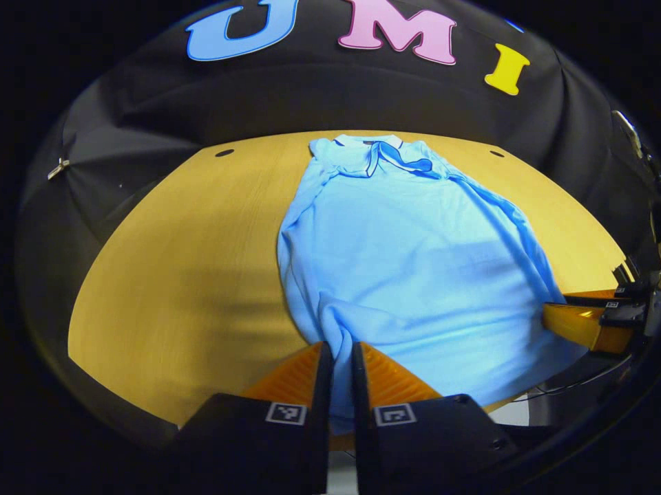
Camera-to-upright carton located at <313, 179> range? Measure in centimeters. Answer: no upright carton visible
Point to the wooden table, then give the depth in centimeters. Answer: <180, 275>, 19 centimetres
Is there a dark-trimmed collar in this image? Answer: yes
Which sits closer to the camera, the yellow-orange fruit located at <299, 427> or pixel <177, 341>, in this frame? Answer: can't see any yellow-orange fruit
